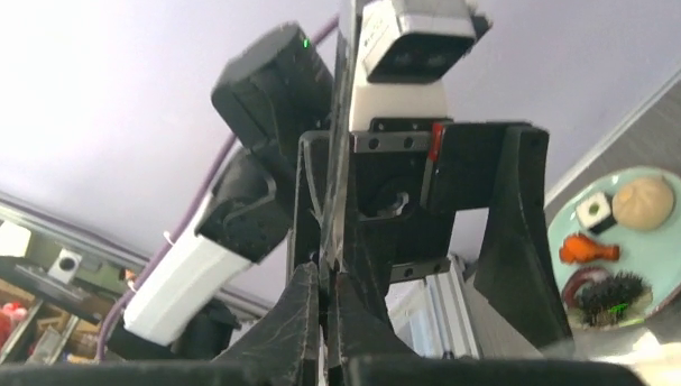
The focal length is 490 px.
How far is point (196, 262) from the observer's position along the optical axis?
0.405 m

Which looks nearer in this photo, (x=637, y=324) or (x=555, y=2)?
(x=637, y=324)

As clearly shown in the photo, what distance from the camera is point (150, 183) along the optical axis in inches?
31.05

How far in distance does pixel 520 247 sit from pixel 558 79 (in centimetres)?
50.5

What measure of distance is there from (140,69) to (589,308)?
641 mm

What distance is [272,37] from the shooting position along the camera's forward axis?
299 mm

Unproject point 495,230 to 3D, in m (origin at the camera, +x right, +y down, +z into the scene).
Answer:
(0.087, 0.021, 0.271)

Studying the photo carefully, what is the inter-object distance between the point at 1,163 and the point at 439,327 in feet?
2.481

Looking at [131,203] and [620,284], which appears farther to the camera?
[131,203]

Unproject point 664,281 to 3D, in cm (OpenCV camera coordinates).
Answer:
(32.1, 8.7, 47.5)

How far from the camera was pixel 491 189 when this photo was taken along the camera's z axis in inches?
10.74

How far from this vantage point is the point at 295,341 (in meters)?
0.086

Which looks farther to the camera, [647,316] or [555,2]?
[555,2]

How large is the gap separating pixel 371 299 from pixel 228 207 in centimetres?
17.7

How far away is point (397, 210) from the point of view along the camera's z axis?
268 mm

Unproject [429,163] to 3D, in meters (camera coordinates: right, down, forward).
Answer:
(0.047, -0.016, 0.261)

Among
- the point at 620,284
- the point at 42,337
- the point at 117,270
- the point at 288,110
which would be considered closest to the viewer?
the point at 288,110

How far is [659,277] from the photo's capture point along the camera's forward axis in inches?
19.01

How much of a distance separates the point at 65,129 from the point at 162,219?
0.669 ft

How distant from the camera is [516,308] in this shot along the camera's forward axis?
258 millimetres

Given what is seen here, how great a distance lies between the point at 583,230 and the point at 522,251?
39.6cm

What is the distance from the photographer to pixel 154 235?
852 mm

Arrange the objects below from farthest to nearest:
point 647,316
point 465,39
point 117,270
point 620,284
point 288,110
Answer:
point 117,270, point 620,284, point 647,316, point 288,110, point 465,39
